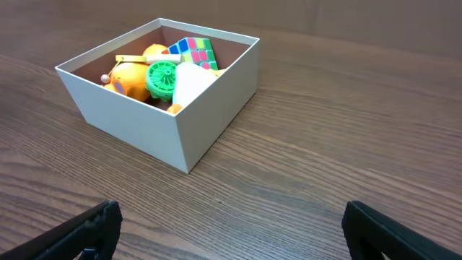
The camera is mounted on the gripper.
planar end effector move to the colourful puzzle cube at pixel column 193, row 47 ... left 5.6 centimetres; up 3.7 centimetres
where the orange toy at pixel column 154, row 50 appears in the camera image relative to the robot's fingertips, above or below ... above
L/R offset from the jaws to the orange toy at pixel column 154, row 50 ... left 11.9 centimetres
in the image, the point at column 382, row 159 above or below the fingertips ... above
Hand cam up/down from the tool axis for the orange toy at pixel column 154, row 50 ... up
